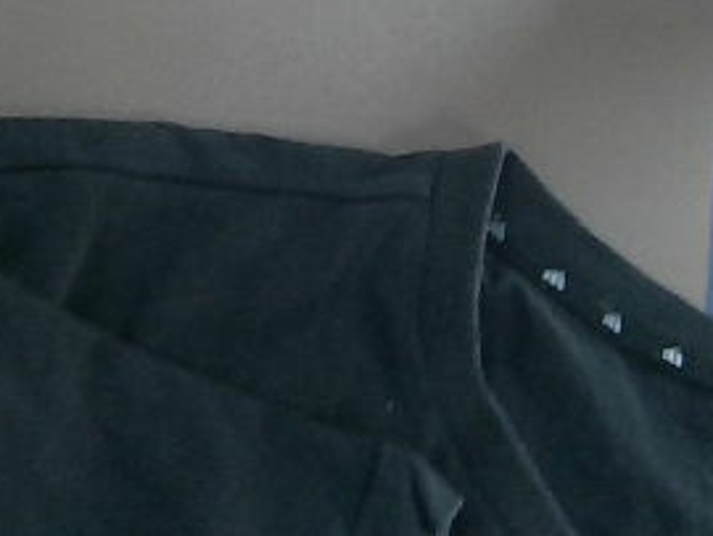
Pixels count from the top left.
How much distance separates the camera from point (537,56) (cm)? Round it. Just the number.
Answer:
35
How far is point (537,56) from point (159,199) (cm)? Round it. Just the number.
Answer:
13
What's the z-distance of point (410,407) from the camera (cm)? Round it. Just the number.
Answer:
29
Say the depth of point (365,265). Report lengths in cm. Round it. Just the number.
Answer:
29
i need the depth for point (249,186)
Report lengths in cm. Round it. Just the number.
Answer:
29
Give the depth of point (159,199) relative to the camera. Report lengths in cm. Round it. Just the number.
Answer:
28
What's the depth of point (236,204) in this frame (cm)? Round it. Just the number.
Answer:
29
